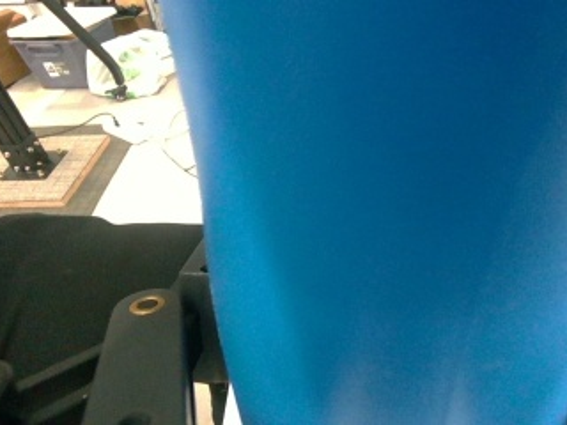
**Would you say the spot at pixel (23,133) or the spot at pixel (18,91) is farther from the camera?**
The spot at pixel (18,91), by depth.

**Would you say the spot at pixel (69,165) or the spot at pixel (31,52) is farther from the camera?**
The spot at pixel (31,52), by depth.

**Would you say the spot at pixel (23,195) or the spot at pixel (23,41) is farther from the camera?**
The spot at pixel (23,41), by depth.

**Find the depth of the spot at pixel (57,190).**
2.05 m or so.

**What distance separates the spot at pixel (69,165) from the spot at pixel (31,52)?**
Estimated: 1.82 m.

